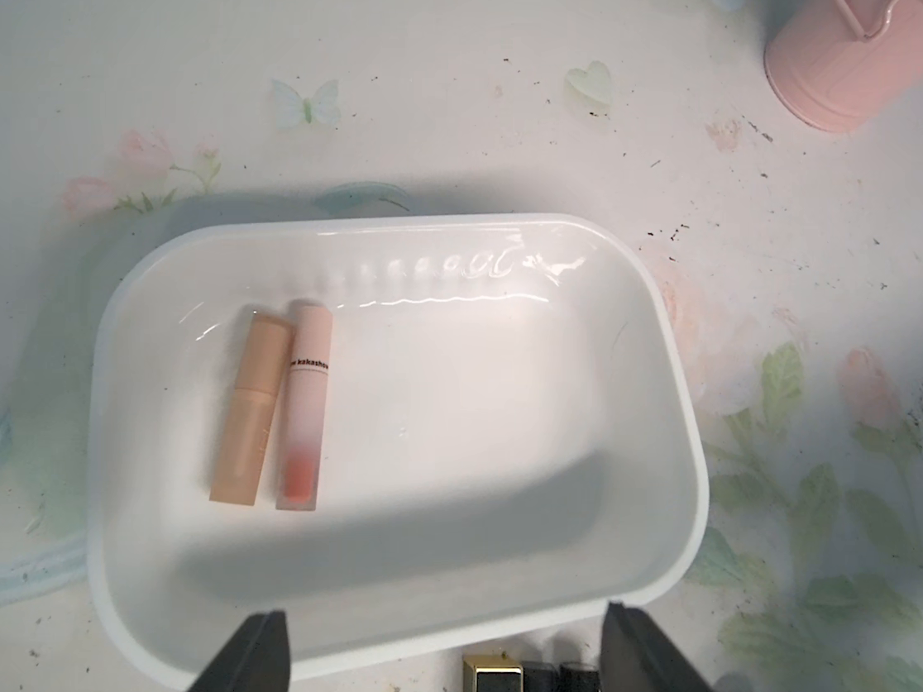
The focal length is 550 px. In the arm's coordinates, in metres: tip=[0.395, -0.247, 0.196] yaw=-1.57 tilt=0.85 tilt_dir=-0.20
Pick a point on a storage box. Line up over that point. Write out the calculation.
Storage box: at (483, 410)
Spot straight below the gripper: (362, 562)
Offset right in the image ≈ 0.061 m
Offset up in the image ≈ 0.068 m
Image right, in the arm's axes = (cos(yaw), sin(yaw)) = (cos(-1.57), sin(-1.57)) = (0.001, -1.000)
Image up, in the arm's axes = (-sin(yaw), cos(yaw)) = (1.000, 0.001)
Move = offset right × image right + offset up × image up = 0.061 × (0.001, -1.000) + 0.068 × (1.000, 0.001) = (0.068, -0.061) m
Goal = tip + move = (0.395, -0.247) + (0.068, -0.061) = (0.463, -0.308) m
Distance to move = √(0.068² + (-0.061)²) = 0.091 m
Lined up before the move (within 0.02 m)? 0.091 ≥ 0.02, so no
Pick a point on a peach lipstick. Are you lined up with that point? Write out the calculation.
Peach lipstick: at (250, 410)
Spot straight below the gripper: (362, 562)
Offset right in the image ≈ -0.056 m
Offset up in the image ≈ 0.062 m
Image right, in the arm's axes = (cos(yaw), sin(yaw)) = (cos(-1.57), sin(-1.57)) = (0.001, -1.000)
Image up, in the arm's axes = (-sin(yaw), cos(yaw)) = (1.000, 0.001)
Move = offset right × image right + offset up × image up = -0.056 × (0.001, -1.000) + 0.062 × (1.000, 0.001) = (0.062, 0.056) m
Goal = tip + move = (0.395, -0.247) + (0.062, 0.056) = (0.457, -0.191) m
Distance to move = √(0.062² + 0.056²) = 0.084 m
Lined up (within 0.02 m)? 0.084 ≥ 0.02, so no
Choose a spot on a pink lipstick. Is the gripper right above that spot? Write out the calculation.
Pink lipstick: at (306, 410)
Spot straight below the gripper: (362, 562)
Offset right in the image ≈ -0.030 m
Offset up in the image ≈ 0.063 m
Image right, in the arm's axes = (cos(yaw), sin(yaw)) = (cos(-1.57), sin(-1.57)) = (0.001, -1.000)
Image up, in the arm's axes = (-sin(yaw), cos(yaw)) = (1.000, 0.001)
Move = offset right × image right + offset up × image up = -0.030 × (0.001, -1.000) + 0.063 × (1.000, 0.001) = (0.063, 0.030) m
Goal = tip + move = (0.395, -0.247) + (0.063, 0.030) = (0.458, -0.217) m
Distance to move = √(0.063² + 0.030²) = 0.070 m
Lined up (within 0.02 m)? 0.070 ≥ 0.02, so no
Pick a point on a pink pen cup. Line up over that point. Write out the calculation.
Pink pen cup: at (869, 24)
Spot straight below the gripper: (362, 562)
Offset right in the image ≈ 0.296 m
Offset up in the image ≈ 0.288 m
Image right, in the arm's axes = (cos(yaw), sin(yaw)) = (cos(-1.57), sin(-1.57)) = (0.001, -1.000)
Image up, in the arm's axes = (-sin(yaw), cos(yaw)) = (1.000, 0.001)
Move = offset right × image right + offset up × image up = 0.296 × (0.001, -1.000) + 0.288 × (1.000, 0.001) = (0.288, -0.296) m
Goal = tip + move = (0.395, -0.247) + (0.288, -0.296) = (0.683, -0.543) m
Distance to move = √(0.288² + (-0.296)²) = 0.413 m
Lined up before the move (within 0.02 m)? 0.413 ≥ 0.02, so no
